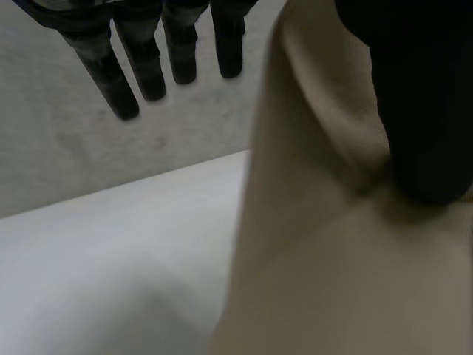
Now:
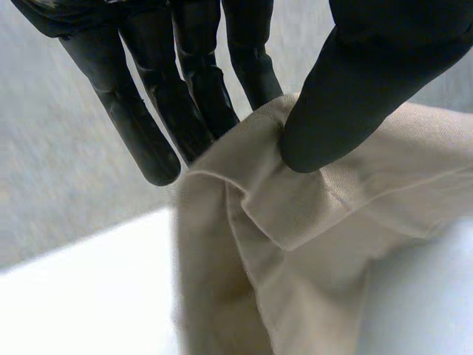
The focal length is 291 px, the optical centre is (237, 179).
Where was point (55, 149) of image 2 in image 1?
out of view
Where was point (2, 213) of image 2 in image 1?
out of view
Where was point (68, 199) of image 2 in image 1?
out of view
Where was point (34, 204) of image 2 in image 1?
out of view
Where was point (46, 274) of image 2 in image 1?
out of view
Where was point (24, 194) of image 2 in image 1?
out of view
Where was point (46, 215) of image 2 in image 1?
out of view
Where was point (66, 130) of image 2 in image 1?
out of view
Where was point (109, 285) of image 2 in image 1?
out of view
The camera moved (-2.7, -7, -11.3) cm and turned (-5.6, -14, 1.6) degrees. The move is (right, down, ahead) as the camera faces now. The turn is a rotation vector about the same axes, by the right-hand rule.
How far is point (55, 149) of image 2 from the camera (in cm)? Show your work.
Same point in image 1: out of view, so can't triangulate
Depth by eye ≈ 58.4 cm
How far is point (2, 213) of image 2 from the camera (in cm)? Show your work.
Same point in image 1: out of view, so can't triangulate
Depth by eye ≈ 56.3 cm
